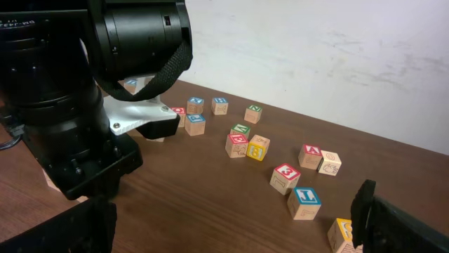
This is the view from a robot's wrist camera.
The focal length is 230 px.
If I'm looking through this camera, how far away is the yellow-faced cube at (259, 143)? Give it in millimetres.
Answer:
400
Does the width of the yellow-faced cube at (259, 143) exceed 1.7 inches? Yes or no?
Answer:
No
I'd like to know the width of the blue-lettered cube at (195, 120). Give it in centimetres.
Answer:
3.8
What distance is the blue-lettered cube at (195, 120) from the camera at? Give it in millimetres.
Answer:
437
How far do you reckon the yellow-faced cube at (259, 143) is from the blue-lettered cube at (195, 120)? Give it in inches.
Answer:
5.1
